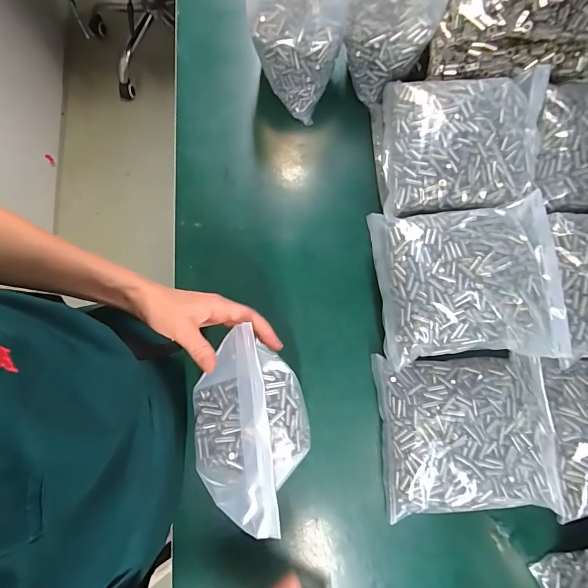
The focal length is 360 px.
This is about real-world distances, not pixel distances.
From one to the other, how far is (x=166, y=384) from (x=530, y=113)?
20.51 inches

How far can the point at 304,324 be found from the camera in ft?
1.589

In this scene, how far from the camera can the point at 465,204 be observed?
1.407 feet

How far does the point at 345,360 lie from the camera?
0.465 metres

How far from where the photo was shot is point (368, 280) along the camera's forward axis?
48.8 cm

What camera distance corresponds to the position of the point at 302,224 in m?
0.511

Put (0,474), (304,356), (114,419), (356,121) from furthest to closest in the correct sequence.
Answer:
(356,121), (304,356), (114,419), (0,474)

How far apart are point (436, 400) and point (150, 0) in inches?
64.02

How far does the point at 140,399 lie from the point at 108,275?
0.391 feet

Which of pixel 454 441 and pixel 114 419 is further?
pixel 454 441

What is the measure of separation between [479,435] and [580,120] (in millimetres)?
380

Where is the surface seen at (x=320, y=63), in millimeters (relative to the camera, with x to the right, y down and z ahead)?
(36, -304, 477)

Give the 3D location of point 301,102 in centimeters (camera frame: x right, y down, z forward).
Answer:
(1.1, -27.4, 51.9)

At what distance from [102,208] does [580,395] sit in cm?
162.7

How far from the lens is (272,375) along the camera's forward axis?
1.216 ft

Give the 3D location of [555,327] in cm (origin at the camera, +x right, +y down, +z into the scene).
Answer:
(28.7, 3.7, 39.8)

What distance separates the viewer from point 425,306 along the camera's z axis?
1.277 feet

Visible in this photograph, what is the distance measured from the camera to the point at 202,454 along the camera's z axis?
36.4cm

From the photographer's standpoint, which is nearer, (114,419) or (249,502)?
(114,419)

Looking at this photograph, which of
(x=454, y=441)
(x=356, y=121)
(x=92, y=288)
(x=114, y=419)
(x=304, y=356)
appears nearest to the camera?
(x=114, y=419)

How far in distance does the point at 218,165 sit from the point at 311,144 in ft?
0.458

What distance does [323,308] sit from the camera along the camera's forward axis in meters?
0.486

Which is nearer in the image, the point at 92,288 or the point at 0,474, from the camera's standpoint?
the point at 0,474
